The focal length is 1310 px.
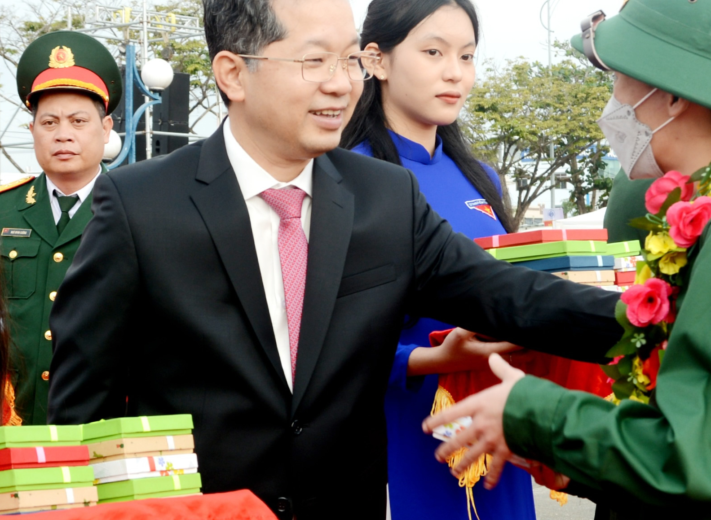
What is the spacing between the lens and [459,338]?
273cm

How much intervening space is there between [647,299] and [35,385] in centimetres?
280

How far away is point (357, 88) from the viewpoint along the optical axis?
2.49 metres

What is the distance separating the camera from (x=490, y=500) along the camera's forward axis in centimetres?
300

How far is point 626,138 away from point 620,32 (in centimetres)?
23

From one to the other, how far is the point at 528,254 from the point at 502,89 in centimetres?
2956

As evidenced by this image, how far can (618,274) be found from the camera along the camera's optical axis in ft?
9.13

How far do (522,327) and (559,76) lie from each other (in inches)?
1177

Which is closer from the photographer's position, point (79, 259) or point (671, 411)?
point (671, 411)

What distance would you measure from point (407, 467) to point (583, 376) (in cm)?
48

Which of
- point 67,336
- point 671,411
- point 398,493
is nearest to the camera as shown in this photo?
point 671,411

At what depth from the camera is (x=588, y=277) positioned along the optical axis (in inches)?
106

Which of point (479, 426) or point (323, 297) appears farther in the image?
point (323, 297)

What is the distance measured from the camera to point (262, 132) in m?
2.47

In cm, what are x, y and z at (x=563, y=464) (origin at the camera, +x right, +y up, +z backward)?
(29, -29, -183)

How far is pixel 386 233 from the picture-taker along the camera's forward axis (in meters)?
2.52

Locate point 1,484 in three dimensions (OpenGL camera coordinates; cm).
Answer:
(-49, -31, -189)

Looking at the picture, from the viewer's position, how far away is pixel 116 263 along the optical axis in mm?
2276

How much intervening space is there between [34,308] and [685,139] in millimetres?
2870

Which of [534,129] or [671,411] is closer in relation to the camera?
[671,411]

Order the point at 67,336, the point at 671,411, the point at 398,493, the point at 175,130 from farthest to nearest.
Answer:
the point at 175,130 → the point at 398,493 → the point at 67,336 → the point at 671,411

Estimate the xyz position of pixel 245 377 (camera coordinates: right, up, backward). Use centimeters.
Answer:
(-19, -20, -228)

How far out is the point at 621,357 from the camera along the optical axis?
2.18m
